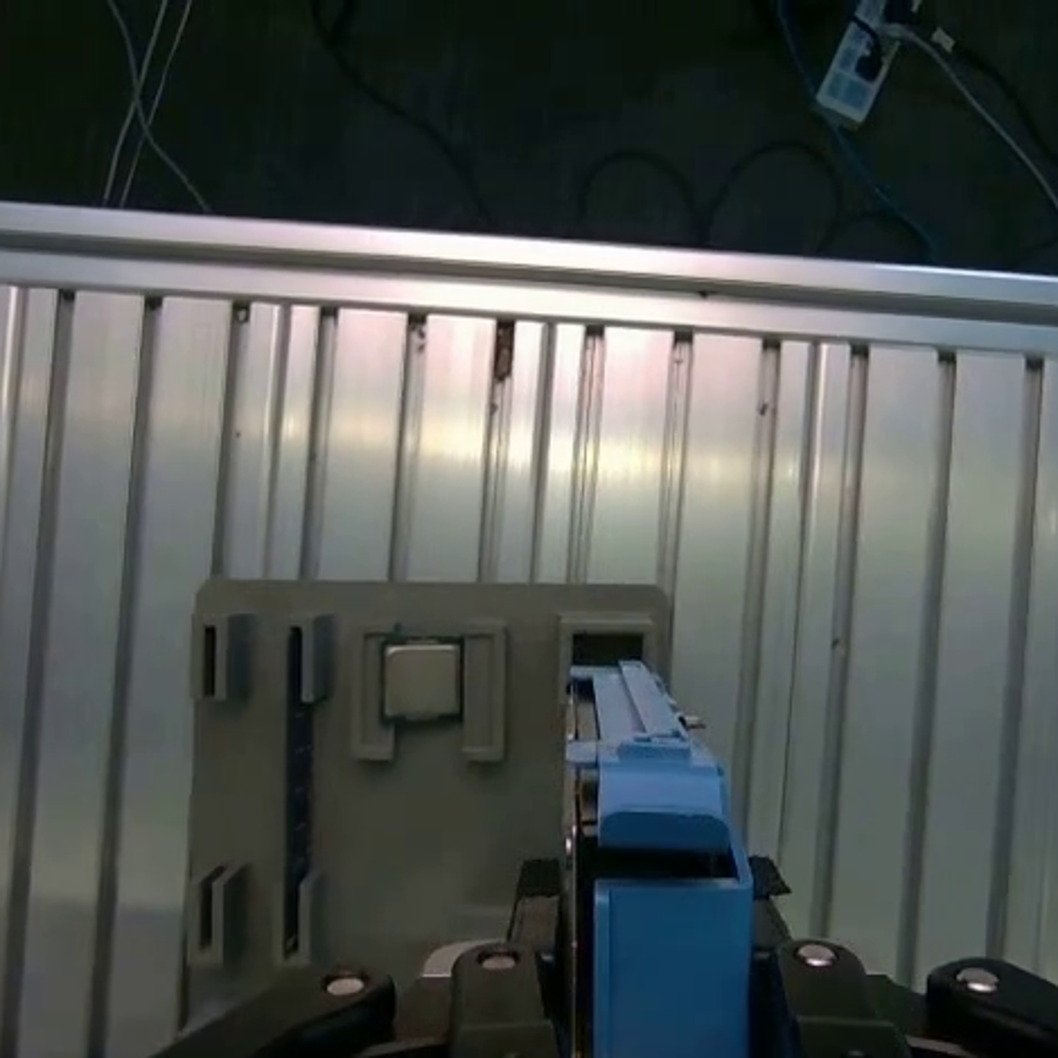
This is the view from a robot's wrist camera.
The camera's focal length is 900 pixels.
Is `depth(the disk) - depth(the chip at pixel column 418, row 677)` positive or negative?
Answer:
negative
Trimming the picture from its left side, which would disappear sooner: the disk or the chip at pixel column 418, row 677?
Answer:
the chip
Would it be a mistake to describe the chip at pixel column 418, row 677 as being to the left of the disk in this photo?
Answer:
no
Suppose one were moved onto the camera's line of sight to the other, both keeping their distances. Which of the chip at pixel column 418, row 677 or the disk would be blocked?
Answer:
the chip
